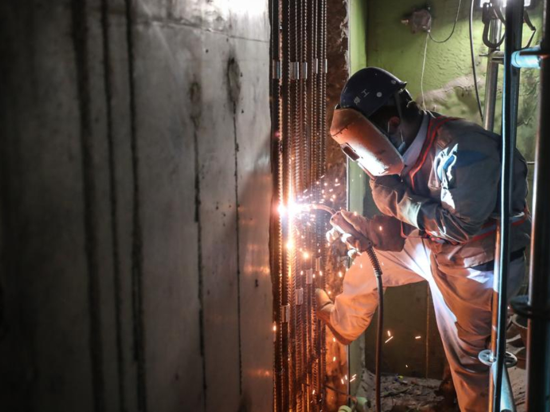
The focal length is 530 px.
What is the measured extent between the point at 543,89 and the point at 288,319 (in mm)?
1965

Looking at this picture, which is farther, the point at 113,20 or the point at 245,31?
the point at 245,31

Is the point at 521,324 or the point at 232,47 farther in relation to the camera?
the point at 521,324

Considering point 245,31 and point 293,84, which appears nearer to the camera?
point 245,31

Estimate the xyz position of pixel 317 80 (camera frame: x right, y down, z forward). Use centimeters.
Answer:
(28, -83, 354)

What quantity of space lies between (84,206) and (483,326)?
319cm

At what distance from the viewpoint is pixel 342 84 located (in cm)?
405

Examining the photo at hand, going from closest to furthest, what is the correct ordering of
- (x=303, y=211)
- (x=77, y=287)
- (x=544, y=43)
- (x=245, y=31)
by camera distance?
(x=77, y=287) < (x=544, y=43) < (x=245, y=31) < (x=303, y=211)

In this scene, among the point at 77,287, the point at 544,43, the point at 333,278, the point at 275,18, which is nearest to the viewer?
the point at 77,287

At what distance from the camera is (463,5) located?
5.50 m

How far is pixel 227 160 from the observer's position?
193 cm

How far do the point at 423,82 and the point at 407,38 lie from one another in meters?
0.49

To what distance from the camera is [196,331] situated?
170cm

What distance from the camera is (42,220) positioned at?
1.02 meters

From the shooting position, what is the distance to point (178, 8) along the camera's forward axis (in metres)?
1.53

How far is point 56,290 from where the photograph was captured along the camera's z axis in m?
1.07

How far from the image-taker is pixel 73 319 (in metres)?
1.13

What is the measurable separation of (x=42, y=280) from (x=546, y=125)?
4.91ft

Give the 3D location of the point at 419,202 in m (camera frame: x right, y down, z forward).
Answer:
(0.94, -0.02, 3.49)

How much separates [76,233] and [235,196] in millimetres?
940

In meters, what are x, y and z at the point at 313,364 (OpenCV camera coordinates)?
(0.28, 1.17, 3.93)

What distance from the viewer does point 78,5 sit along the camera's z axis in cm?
110

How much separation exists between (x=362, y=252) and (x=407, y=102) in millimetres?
1139
